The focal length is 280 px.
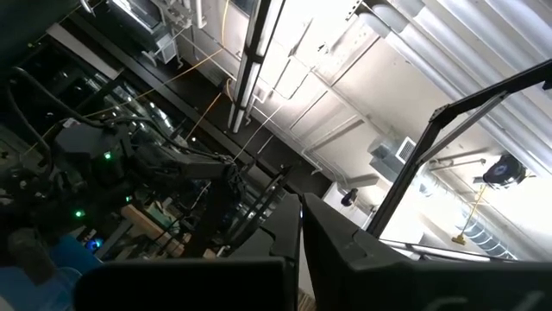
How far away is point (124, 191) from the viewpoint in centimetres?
38.5

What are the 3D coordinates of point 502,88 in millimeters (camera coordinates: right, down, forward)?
(615, -190, 755)

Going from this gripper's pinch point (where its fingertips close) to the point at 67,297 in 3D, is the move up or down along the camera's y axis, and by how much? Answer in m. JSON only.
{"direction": "down", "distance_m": 0.195}

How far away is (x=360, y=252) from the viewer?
0.06 meters

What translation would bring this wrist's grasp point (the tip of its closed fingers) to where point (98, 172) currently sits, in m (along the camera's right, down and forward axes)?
(-0.234, -0.001, 0.237)

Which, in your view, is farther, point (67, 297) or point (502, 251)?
point (502, 251)

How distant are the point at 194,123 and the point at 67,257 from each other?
4666 mm

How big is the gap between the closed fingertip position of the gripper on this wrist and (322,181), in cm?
576.0

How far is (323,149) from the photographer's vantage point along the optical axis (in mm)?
5055

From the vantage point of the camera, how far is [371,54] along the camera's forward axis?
2714mm

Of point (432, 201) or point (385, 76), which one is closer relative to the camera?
point (385, 76)

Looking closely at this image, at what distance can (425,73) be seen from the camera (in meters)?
1.89

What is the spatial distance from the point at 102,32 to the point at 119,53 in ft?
1.42

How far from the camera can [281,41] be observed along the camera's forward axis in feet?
10.76

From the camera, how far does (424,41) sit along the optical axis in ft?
5.90

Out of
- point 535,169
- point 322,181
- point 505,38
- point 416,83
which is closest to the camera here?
point 505,38

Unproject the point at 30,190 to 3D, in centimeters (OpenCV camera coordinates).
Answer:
(-28.4, 3.7, 31.7)

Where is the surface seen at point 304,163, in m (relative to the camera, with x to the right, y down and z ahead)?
(0.551, 0.111, 5.707)

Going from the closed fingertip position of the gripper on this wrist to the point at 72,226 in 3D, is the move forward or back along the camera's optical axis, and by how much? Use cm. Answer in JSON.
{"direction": "forward", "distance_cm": 24.6}

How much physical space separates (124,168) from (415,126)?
3.29 metres

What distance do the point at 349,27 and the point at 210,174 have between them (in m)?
2.51

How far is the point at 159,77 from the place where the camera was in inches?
193.87

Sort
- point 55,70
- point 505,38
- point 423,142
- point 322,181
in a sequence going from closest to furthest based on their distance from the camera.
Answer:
point 423,142
point 505,38
point 55,70
point 322,181

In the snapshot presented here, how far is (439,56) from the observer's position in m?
1.80

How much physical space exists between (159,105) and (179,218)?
3.17 meters

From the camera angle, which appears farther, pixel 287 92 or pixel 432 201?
pixel 287 92

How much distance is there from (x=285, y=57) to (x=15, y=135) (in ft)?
12.49
